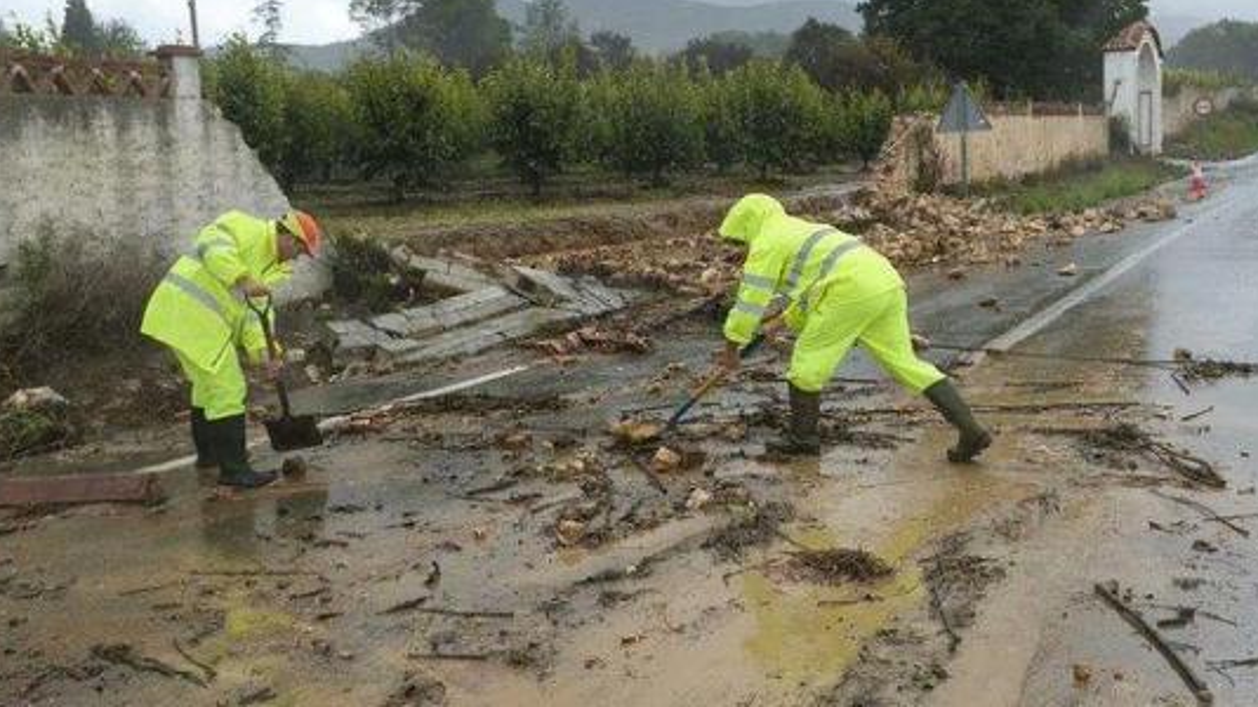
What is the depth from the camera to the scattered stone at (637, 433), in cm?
683.6
